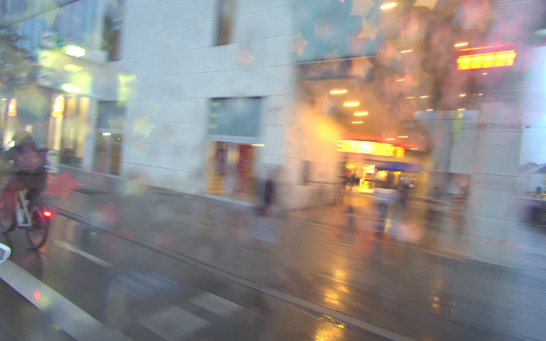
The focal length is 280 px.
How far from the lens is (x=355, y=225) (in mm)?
7551

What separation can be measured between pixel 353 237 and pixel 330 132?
6.26m

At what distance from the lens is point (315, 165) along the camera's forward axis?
11.2 meters

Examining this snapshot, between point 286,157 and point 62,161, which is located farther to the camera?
point 286,157

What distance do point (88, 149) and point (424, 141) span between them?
2110 cm

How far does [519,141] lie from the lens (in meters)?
5.96

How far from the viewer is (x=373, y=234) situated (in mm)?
7374

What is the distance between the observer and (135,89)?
12496 mm

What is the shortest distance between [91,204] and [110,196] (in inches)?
66.5

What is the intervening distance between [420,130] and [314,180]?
970 cm

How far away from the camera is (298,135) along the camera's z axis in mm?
9577

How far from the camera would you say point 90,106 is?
14306mm

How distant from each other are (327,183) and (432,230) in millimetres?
4462

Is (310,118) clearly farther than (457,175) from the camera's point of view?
No

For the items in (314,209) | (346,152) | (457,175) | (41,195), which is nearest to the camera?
(41,195)

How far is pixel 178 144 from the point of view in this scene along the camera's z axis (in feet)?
36.4

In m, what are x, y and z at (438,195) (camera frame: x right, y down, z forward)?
(5.86, 0.58, 9.99)

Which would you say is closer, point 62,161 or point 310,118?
point 62,161

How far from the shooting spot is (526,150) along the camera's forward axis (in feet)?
19.3

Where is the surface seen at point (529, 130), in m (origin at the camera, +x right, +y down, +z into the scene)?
(5.36, -0.97, 5.89)

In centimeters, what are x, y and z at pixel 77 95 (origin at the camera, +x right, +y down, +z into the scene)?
(-637, -258, 907)

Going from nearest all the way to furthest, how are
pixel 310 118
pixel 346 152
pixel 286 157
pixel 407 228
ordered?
1. pixel 407 228
2. pixel 286 157
3. pixel 310 118
4. pixel 346 152

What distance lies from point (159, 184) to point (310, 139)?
21.0ft
